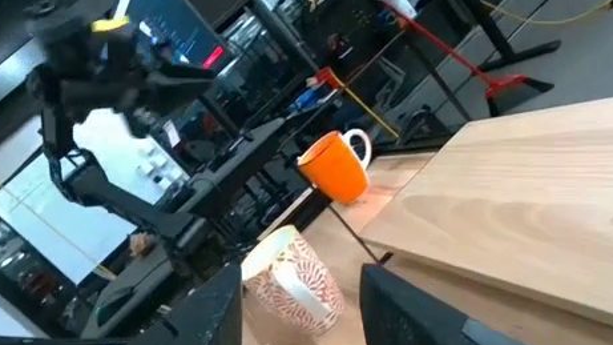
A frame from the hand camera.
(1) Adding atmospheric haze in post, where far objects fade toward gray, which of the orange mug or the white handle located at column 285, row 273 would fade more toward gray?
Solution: The orange mug.
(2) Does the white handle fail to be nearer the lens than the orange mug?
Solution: No.
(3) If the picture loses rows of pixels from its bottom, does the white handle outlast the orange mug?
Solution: No.
